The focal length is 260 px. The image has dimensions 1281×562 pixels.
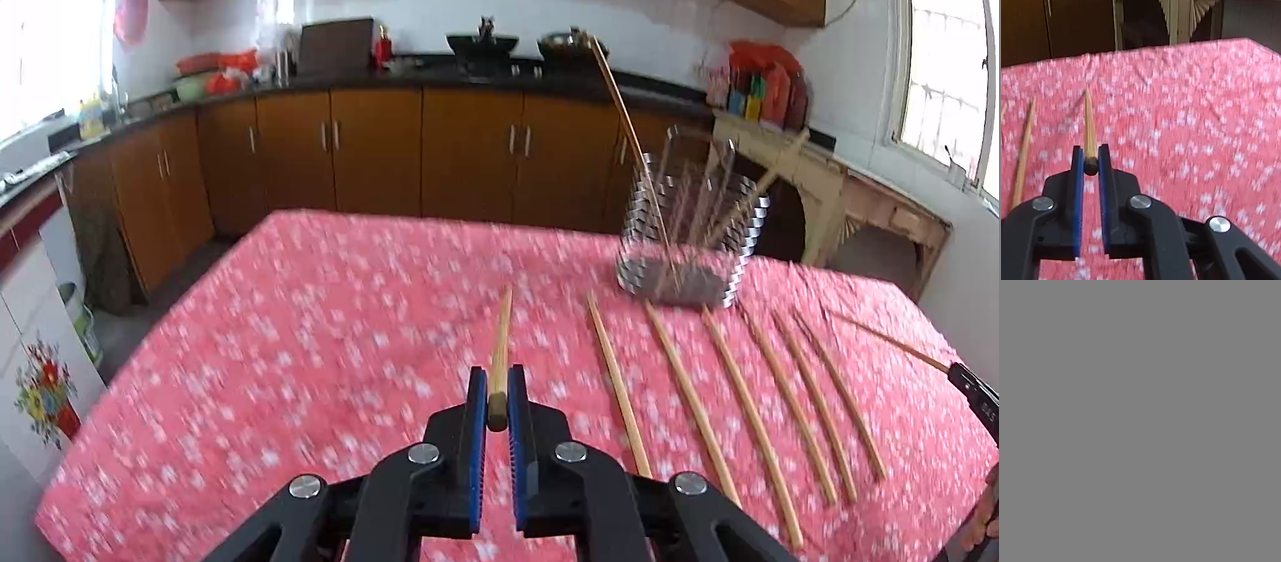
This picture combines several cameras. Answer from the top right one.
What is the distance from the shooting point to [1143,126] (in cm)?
30.6

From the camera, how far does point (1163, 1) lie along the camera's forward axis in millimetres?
762

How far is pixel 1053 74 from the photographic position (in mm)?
401

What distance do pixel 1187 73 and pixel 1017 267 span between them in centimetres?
41.3

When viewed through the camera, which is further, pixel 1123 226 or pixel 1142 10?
pixel 1142 10

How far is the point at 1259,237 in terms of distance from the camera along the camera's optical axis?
0.641ft

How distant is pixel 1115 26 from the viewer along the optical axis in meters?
1.387

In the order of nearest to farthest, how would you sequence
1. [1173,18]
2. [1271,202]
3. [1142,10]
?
[1271,202]
[1173,18]
[1142,10]

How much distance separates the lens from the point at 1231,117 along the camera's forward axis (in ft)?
1.068

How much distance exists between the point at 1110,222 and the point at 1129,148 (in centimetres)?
20.4

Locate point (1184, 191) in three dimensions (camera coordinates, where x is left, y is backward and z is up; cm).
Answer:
(-4.1, -23.4, -4.9)

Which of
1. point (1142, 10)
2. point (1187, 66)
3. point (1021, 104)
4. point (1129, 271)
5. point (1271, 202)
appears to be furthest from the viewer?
point (1142, 10)

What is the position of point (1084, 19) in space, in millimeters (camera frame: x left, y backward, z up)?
(316, -1354, 699)

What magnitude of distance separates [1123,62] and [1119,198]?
40.1 centimetres

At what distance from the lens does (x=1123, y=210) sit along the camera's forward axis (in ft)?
0.259

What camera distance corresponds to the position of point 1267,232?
0.199 m

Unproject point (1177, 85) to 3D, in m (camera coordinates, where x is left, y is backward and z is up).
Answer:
(-0.059, -0.390, 0.082)

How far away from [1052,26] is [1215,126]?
131.6cm

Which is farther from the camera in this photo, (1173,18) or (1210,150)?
(1173,18)

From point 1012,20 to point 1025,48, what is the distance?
0.191m

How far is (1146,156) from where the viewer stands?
10.54 inches

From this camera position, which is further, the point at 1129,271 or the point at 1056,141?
the point at 1056,141

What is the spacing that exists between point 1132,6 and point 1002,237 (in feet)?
4.931
